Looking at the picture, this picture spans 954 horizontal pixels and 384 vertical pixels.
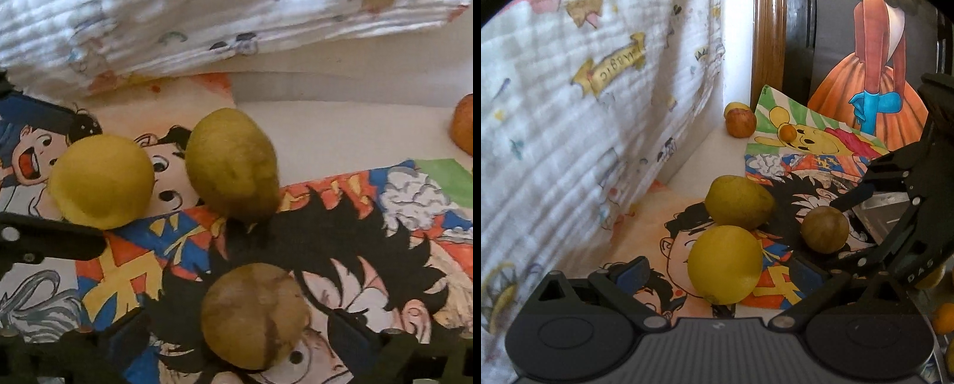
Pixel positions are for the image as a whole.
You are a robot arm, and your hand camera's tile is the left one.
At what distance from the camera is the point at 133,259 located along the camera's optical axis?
186mm

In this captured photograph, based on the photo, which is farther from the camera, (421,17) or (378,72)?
(378,72)

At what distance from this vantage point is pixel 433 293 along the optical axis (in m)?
0.187

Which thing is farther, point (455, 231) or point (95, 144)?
point (455, 231)

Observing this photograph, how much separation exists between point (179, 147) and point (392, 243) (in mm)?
167

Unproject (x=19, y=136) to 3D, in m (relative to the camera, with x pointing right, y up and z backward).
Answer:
(-0.181, 0.051, -0.245)

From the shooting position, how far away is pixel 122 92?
26.5cm

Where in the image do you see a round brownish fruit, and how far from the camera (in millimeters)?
[252, 315], 132 millimeters

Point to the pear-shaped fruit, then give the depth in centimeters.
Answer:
[233, 163], 18.3 centimeters

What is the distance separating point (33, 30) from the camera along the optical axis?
182 millimetres

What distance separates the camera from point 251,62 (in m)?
0.270

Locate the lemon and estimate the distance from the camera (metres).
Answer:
(102, 182), 0.169 metres

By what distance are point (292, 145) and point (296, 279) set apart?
0.388 feet

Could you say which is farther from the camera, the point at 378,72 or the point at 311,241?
the point at 378,72

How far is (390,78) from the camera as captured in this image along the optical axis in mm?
309

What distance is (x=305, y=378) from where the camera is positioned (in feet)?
0.493

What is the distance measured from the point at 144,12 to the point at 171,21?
21 millimetres

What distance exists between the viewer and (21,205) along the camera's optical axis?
0.679ft

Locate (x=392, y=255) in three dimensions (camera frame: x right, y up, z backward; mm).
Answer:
(102, -39, -205)

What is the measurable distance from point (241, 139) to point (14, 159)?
18.6 cm
